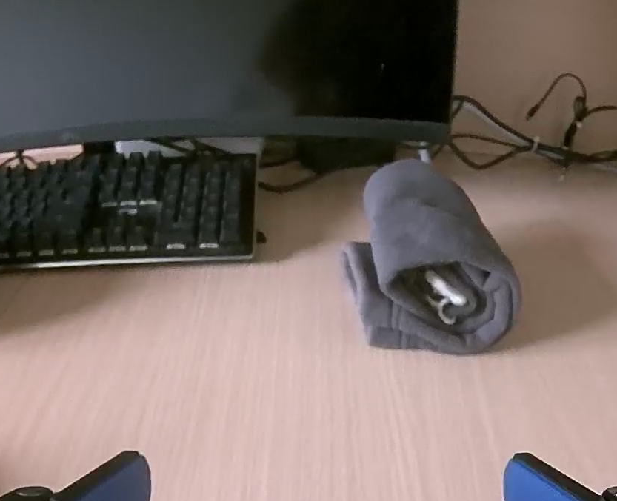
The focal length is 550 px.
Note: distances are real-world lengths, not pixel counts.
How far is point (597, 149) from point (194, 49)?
522 mm

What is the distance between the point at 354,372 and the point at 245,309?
0.101m

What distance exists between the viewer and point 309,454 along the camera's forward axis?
28.6cm

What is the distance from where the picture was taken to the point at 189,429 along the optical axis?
30.0 centimetres

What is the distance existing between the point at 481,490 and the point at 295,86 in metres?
0.346

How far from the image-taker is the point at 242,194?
482 millimetres

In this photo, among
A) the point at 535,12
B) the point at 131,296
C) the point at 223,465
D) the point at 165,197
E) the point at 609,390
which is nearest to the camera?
the point at 223,465

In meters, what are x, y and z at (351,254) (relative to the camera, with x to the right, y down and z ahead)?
(0.033, 0.003, 0.427)

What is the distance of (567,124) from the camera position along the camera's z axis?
654 millimetres

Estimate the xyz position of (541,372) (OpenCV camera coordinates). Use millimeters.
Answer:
(156, 79, 343)

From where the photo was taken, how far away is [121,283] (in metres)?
0.431

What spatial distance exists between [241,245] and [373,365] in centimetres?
15.9

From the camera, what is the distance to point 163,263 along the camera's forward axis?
1.486ft

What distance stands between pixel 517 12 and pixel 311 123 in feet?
1.078

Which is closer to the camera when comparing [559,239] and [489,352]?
[489,352]

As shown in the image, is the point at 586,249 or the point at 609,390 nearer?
the point at 609,390

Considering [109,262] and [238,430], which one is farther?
[109,262]

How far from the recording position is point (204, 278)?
436mm

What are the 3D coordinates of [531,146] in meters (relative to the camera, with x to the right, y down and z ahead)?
(0.273, -0.135, 0.645)

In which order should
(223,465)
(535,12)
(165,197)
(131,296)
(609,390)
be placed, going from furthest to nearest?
(535,12)
(165,197)
(131,296)
(609,390)
(223,465)

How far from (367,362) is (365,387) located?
22 mm

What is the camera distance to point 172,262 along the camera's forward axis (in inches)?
17.46

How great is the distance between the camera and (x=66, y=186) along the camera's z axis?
482mm
